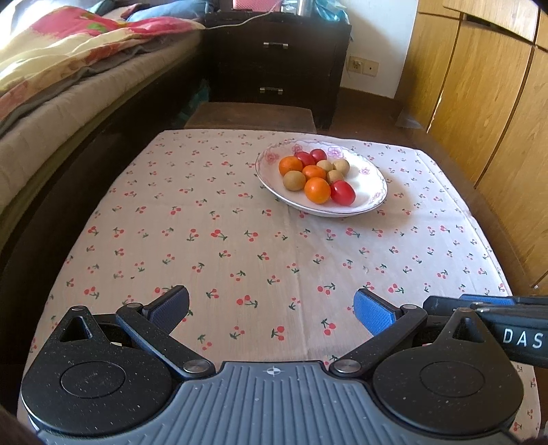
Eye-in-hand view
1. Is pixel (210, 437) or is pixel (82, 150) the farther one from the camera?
Pixel (82, 150).
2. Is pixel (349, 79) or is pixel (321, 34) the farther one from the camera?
Pixel (349, 79).
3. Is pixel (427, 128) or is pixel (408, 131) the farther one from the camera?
Pixel (408, 131).
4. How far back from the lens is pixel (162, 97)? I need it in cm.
Looks like 54.9 centimetres.
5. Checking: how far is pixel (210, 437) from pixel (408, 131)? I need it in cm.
It's about 145.5 centimetres.
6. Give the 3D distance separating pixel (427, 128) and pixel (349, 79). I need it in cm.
About 53.5 centimetres, straight-line.
